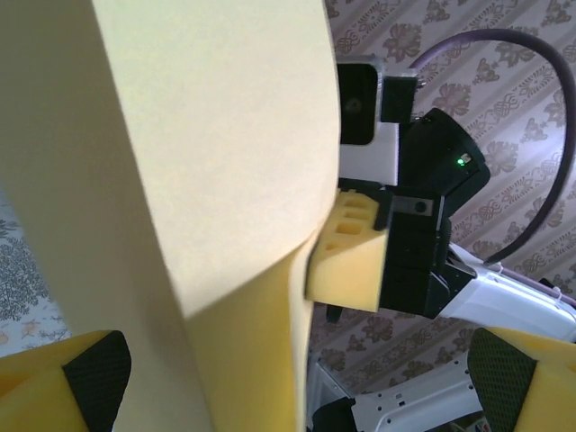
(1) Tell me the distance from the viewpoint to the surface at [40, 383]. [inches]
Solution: 2.5
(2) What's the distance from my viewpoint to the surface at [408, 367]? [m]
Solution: 0.784
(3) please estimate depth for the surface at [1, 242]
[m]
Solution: 0.416
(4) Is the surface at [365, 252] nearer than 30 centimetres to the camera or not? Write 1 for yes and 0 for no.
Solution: 1
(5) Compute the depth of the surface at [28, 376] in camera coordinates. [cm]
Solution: 6.9
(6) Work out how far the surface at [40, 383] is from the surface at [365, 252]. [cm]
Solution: 10.1
